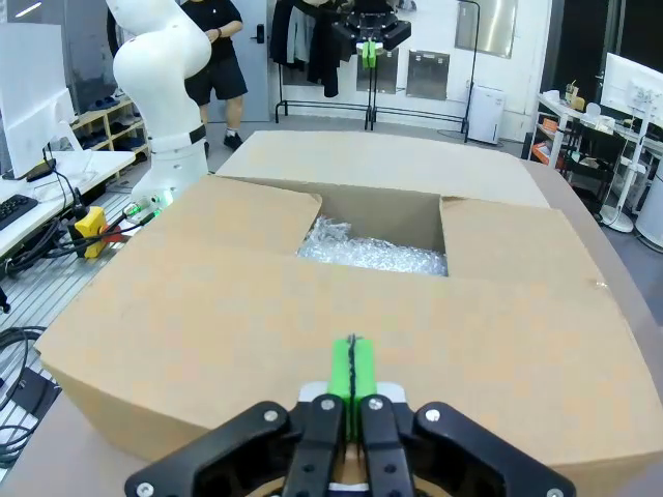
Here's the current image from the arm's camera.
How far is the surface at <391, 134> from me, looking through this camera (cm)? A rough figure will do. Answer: It's about 356 cm away.
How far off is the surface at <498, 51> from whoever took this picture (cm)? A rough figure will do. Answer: Somewhere near 324 cm.
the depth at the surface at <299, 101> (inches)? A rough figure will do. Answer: 152 in or so.
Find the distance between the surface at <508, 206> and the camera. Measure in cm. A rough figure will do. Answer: Estimated at 31 cm.
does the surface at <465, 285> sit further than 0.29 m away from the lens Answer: nope
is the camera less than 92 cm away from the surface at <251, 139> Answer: yep
